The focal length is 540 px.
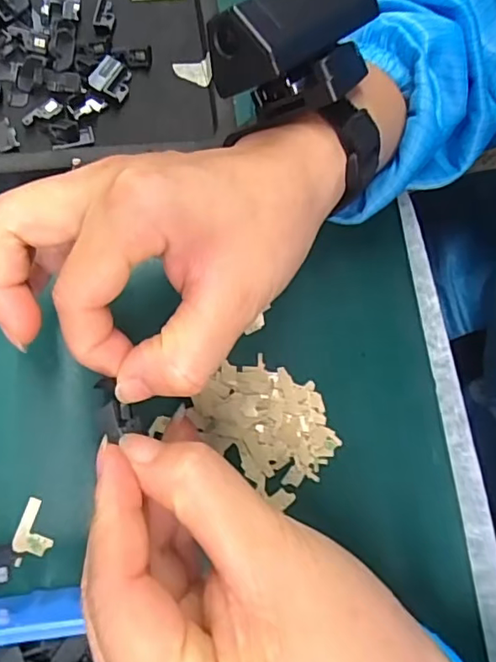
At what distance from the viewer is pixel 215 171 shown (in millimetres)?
171

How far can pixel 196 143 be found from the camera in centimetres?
26.7

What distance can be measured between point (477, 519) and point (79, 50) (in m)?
0.306

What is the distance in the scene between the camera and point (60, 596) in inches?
9.02

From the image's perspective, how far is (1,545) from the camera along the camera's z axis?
0.789 feet

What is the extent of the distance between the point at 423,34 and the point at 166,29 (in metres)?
0.143

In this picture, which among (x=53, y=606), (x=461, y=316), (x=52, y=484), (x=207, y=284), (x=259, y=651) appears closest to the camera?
(x=259, y=651)

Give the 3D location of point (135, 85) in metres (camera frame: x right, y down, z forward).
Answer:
(-0.062, -0.136, 0.271)

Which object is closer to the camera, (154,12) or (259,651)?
(259,651)

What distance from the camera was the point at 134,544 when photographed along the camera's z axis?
155 mm

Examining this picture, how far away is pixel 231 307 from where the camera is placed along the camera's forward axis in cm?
17.4

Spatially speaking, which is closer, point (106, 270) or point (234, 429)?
point (106, 270)

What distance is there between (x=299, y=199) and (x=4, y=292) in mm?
104

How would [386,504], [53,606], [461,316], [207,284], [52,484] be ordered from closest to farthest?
[207,284] < [53,606] < [52,484] < [386,504] < [461,316]

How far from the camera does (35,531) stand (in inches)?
9.62

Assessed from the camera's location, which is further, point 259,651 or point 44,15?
point 44,15

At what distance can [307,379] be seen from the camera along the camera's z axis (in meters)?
0.280

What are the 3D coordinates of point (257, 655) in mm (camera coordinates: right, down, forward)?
(0, 76, 149)

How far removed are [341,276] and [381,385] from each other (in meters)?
0.056

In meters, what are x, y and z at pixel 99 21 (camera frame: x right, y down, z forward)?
(-0.084, -0.176, 0.270)

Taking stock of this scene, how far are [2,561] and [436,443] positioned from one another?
20.6 cm

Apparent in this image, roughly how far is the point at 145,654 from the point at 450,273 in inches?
14.42

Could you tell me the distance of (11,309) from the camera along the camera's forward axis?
0.548 ft
